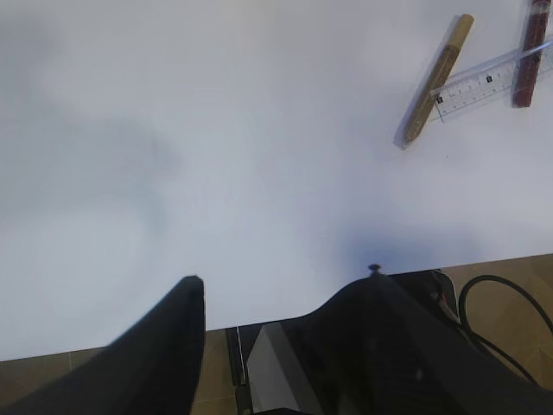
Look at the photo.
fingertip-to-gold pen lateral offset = right by 14.6 cm
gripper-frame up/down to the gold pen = up by 5.2 cm
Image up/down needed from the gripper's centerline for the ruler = up
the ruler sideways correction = right by 16.9 cm
